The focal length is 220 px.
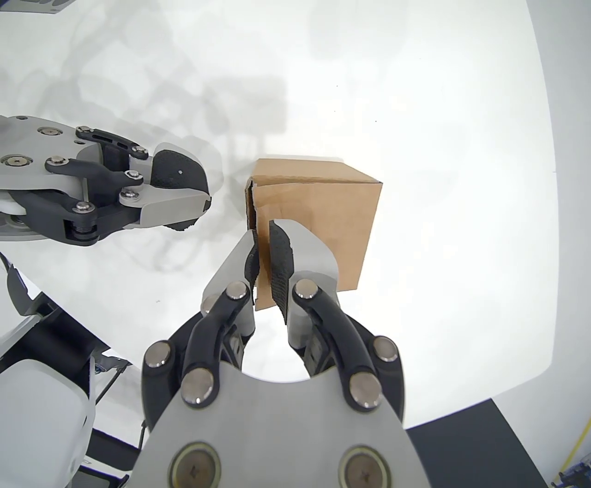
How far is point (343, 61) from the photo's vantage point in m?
0.174

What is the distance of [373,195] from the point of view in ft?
0.456

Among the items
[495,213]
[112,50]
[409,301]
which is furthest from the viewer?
[409,301]

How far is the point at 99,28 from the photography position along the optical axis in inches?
6.30

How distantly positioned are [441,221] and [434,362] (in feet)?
0.792

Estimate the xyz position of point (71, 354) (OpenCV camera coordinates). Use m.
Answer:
(-0.523, 0.298, 0.514)

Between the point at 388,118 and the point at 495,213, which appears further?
the point at 495,213

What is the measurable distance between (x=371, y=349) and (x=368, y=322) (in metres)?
0.249

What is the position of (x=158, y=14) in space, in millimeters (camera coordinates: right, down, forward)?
(-97, -169, 158)

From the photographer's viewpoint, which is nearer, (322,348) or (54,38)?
(322,348)

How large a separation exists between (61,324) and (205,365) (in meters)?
0.762

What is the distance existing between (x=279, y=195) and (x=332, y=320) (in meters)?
0.078

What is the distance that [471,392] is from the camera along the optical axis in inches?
14.33

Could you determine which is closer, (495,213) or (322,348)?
(322,348)

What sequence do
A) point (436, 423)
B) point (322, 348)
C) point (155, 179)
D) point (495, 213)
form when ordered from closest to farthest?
1. point (322, 348)
2. point (155, 179)
3. point (495, 213)
4. point (436, 423)

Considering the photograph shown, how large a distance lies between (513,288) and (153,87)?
46.2cm

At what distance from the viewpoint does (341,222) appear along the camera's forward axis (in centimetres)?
14.1

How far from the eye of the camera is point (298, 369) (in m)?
0.334

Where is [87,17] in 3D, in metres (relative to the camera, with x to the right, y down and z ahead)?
(-0.156, -0.172, 0.155)

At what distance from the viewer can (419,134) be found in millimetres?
196

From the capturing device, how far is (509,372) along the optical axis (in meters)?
0.341

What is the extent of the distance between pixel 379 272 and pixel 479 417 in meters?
0.960

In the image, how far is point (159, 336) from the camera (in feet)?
0.995
